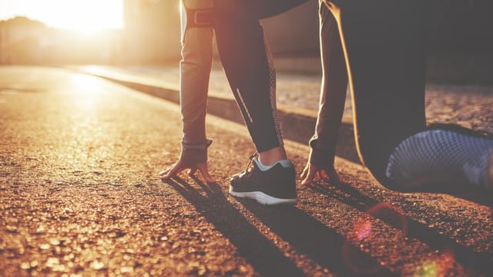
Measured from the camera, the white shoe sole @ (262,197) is 1.81 meters away.
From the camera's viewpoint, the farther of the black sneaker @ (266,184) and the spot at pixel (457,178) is the black sneaker @ (266,184).
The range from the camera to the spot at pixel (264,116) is 1.75 meters.
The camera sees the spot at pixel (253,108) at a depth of 1.75 meters.
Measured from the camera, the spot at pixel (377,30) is 1.43 meters away.
